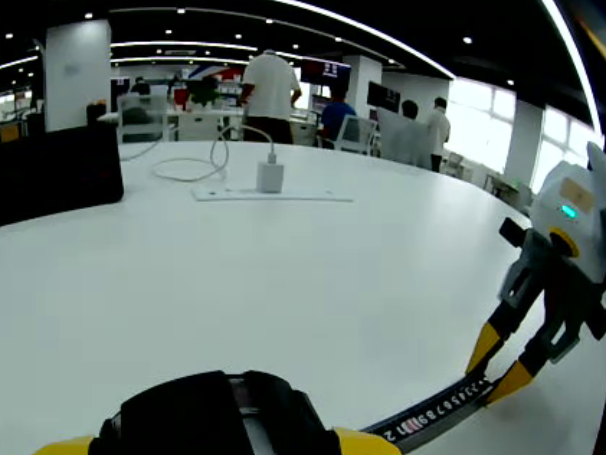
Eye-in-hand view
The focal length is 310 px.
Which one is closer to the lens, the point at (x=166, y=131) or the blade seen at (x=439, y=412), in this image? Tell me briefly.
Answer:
The blade seen at (x=439, y=412) is the nearer one.
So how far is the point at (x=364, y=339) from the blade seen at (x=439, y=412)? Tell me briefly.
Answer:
It comes to 90 mm.
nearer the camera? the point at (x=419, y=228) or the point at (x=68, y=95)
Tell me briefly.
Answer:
The point at (x=419, y=228), it seems.
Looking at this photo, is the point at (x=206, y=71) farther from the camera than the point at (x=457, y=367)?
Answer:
Yes.
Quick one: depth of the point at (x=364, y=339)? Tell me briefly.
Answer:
Around 239 mm.
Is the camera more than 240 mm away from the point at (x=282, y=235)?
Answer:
Yes.
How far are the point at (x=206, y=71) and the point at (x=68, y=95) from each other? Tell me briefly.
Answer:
That's roughly 2812 mm.
